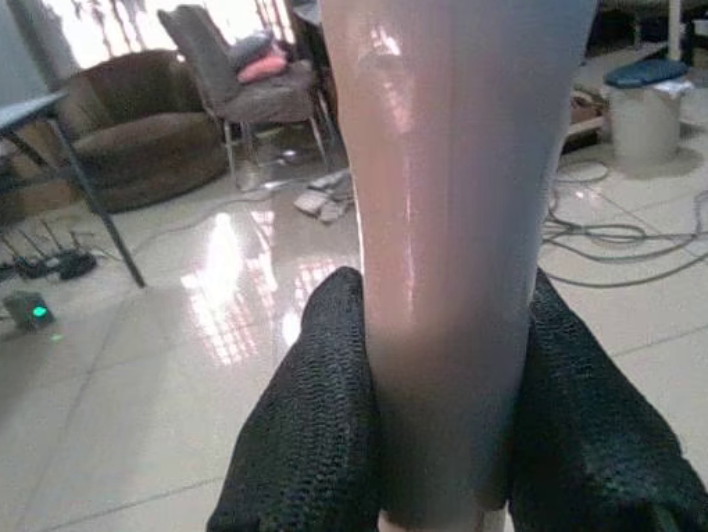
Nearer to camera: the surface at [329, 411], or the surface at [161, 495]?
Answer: The surface at [329, 411]
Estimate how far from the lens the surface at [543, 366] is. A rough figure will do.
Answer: 7 cm
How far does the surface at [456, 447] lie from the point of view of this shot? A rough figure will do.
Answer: 7 cm
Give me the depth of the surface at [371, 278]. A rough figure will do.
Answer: 6 cm
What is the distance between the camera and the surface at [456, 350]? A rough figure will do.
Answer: 6 cm
